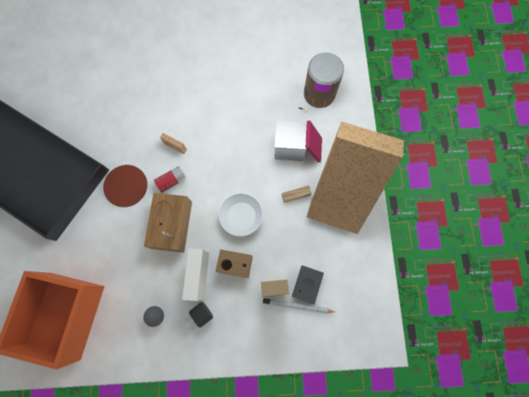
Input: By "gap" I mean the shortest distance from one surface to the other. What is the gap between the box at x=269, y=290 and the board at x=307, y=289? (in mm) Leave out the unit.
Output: 14
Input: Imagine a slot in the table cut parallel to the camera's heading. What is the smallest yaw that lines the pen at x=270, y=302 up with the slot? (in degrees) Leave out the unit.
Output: 79
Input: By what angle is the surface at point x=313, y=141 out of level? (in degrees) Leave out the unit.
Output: 67
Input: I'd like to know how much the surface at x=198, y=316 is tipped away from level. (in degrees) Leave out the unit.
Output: 1
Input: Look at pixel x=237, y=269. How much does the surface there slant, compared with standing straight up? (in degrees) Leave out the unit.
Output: 90
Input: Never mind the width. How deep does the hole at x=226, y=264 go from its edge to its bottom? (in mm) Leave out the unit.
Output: 37
